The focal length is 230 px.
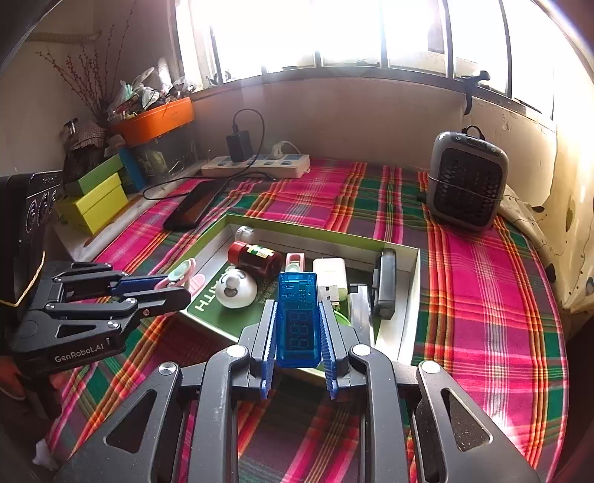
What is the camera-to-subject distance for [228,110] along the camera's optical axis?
0.51 meters

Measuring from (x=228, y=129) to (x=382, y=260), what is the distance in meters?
0.55

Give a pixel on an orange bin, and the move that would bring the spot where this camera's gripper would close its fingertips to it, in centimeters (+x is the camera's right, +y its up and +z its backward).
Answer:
(156, 119), offset (-34.7, 36.0, -29.3)

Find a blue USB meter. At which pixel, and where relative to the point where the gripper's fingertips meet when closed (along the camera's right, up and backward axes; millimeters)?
[297,319], offset (0, 1, 16)

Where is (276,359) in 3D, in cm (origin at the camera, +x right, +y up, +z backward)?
(-1.0, -5.6, -10.7)

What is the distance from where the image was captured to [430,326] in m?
0.18

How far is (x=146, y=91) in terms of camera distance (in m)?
0.40

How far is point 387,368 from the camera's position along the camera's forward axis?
6.6 cm

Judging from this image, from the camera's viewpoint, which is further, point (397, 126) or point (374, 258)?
point (397, 126)

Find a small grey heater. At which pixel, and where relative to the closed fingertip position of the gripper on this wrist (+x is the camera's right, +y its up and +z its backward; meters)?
(465, 178), offset (0.226, 0.131, -0.102)

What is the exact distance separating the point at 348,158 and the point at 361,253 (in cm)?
32.4

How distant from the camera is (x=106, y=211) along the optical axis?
430 millimetres

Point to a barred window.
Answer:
(353, 33)

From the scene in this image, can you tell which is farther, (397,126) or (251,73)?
(251,73)

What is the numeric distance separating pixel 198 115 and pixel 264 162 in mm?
318

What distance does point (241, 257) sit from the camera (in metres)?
0.24

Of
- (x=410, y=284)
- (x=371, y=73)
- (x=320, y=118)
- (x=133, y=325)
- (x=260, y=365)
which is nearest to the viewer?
(x=260, y=365)

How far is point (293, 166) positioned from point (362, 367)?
40.5cm

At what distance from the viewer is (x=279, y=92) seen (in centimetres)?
43.8

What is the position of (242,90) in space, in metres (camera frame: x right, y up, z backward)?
(-0.133, 0.399, -0.461)

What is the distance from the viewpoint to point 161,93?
42.8 cm
